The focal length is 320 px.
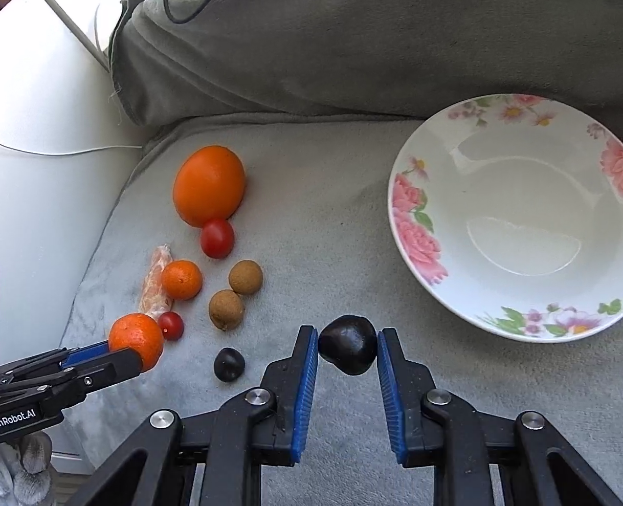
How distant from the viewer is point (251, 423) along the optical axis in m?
0.07

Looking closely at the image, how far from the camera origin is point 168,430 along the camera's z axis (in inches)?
2.51

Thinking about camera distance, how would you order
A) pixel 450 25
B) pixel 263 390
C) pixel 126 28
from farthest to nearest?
pixel 126 28
pixel 450 25
pixel 263 390

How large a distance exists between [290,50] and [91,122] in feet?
1.14

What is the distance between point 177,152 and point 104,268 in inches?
7.27

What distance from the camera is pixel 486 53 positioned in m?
0.16

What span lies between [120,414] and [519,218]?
372 millimetres

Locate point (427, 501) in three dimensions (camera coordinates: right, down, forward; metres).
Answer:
(0.057, 0.133, 0.120)

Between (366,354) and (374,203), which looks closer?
(366,354)

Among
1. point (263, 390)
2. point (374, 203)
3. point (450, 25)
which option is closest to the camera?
point (263, 390)

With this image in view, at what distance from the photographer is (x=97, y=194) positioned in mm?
400

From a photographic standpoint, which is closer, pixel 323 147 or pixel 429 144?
pixel 429 144

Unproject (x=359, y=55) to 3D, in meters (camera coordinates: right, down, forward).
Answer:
(0.032, -0.147, 0.199)

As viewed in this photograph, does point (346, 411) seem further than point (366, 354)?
Yes

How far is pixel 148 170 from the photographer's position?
410 millimetres

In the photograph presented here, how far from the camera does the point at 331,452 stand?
156 mm

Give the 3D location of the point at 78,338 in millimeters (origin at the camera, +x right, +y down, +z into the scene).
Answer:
(-313, 109, 322)

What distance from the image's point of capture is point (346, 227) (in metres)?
0.22

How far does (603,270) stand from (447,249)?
0.10m

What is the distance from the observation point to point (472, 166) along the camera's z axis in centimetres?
19.3

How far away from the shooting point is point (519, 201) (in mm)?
172

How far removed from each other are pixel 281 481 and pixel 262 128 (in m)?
0.33

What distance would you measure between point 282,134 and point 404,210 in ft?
0.60
